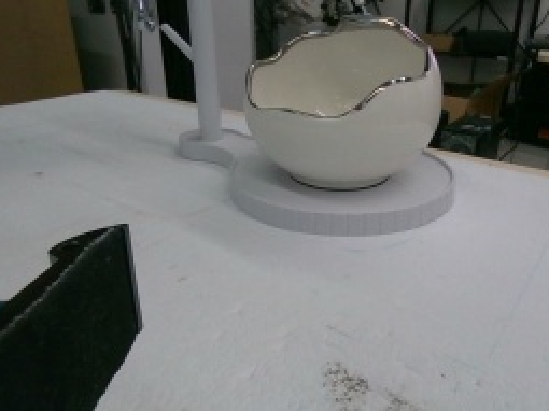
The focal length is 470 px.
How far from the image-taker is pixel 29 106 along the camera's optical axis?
0.653 m

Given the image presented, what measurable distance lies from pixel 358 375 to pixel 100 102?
23.75 inches

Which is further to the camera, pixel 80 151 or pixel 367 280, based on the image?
pixel 80 151

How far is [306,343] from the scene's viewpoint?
198mm

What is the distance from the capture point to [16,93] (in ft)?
6.534

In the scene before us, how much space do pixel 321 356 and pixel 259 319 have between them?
1.47 inches

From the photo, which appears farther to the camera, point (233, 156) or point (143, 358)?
point (233, 156)

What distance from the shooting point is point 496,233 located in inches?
11.06

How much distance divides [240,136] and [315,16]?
9.541 feet

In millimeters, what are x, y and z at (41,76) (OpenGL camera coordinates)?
(-967, 539, -2049)

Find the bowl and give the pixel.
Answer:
[343, 106]

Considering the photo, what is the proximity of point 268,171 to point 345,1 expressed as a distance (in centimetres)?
321.5

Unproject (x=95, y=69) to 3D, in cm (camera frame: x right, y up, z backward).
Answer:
(-94.1, 71.8, -258.3)

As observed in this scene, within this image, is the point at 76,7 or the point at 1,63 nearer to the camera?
the point at 1,63

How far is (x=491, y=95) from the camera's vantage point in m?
2.594

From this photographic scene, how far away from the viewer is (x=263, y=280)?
0.243m

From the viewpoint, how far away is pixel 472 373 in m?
0.177

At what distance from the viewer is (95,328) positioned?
79mm
